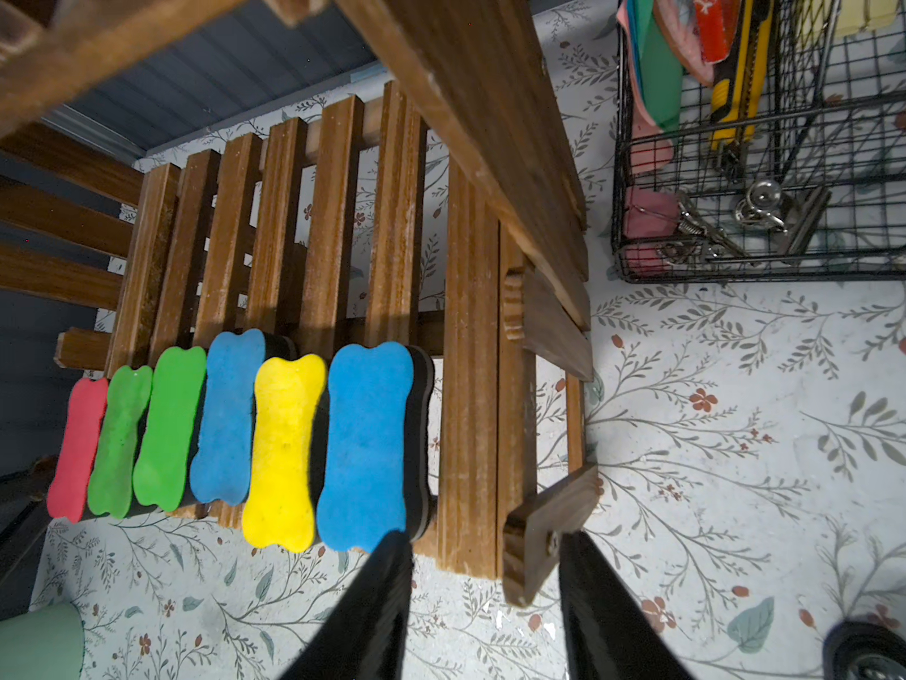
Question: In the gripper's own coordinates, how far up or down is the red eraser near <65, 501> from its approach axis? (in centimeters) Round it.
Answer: down 8 cm

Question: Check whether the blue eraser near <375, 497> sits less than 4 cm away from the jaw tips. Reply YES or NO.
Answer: NO

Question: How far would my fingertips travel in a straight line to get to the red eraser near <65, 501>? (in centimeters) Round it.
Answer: 26 cm

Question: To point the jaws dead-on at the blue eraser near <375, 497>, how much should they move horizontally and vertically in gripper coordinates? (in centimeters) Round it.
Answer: left 4 cm, down 2 cm

